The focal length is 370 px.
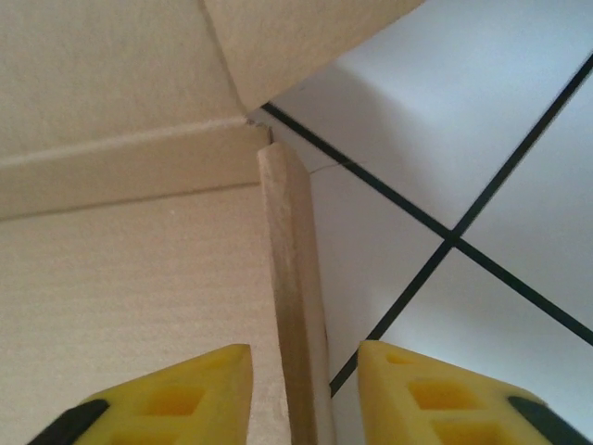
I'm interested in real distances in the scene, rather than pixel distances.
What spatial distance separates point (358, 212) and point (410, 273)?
2.9 cm

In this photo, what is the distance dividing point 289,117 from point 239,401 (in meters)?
0.106

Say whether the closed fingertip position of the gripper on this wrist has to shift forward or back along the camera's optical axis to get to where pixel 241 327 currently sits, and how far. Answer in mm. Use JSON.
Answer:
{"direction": "forward", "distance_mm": 47}

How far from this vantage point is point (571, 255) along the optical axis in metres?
0.124

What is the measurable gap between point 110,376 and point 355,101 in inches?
5.93

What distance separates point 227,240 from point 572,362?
12.9 centimetres

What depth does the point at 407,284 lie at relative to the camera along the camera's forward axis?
13.5 cm

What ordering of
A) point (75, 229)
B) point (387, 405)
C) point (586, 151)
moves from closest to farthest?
1. point (387, 405)
2. point (586, 151)
3. point (75, 229)

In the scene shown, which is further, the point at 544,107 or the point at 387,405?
the point at 544,107

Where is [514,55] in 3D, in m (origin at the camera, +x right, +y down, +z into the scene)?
(0.078, -0.061, 0.129)

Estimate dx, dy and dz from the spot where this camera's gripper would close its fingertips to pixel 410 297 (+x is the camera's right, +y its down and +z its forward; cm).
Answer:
(4.0, -0.8, 4.1)

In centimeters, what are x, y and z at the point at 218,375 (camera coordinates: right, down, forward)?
(-1.6, 3.0, 7.3)

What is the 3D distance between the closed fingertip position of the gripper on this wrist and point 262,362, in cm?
4.9

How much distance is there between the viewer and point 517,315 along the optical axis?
12.7 centimetres

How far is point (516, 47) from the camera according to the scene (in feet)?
0.424

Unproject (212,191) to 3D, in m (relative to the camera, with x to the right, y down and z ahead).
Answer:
(-0.032, -0.014, 0.142)

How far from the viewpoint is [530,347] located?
126mm

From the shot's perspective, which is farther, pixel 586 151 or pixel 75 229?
pixel 75 229

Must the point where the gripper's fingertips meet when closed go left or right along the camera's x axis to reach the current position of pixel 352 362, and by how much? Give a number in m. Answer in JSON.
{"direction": "right", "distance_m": 0.019}

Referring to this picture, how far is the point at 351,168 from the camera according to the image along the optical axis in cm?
14.0

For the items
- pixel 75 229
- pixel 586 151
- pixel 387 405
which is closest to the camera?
pixel 387 405

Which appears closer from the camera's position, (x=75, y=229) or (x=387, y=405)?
(x=387, y=405)

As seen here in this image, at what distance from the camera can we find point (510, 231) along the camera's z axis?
12.8 cm

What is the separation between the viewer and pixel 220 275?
0.468ft

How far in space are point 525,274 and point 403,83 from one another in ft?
0.268

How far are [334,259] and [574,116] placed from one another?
9.7 cm

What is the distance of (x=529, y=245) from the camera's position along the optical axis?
0.416ft
